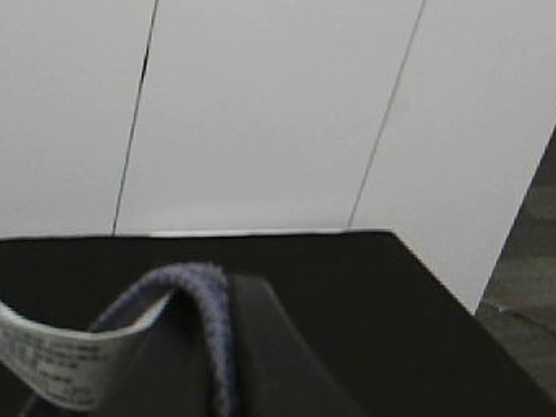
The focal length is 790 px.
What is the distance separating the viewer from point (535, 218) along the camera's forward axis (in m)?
3.244

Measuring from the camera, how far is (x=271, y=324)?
0.334 ft

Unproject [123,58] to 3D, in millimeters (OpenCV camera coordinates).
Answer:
(-194, -187, 975)

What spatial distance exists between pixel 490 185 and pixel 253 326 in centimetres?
136.7

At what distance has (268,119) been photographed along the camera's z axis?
43.82 inches

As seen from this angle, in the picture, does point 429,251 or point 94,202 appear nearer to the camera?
point 94,202

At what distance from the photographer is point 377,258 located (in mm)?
1214

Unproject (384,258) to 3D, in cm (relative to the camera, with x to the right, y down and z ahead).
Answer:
(15.7, 7.3, 121.8)

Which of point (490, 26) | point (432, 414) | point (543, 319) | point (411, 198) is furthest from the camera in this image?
point (543, 319)

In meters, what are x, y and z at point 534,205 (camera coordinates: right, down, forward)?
(1.032, -0.020, 3.350)

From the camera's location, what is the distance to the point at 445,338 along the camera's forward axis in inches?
42.29

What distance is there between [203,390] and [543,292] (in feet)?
9.203

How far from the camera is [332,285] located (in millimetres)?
1118

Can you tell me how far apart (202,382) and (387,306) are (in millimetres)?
1036

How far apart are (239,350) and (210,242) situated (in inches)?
41.18

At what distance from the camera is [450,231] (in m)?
1.429

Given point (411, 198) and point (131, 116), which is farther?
point (411, 198)

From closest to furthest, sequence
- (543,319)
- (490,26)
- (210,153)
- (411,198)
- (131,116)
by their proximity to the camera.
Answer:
(131,116) < (210,153) < (490,26) < (411,198) < (543,319)

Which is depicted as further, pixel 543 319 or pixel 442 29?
pixel 543 319

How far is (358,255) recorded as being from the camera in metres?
1.209

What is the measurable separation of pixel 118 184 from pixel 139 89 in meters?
0.141

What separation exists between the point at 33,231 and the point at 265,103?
1.178ft

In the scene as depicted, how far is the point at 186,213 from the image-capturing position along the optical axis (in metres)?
1.139
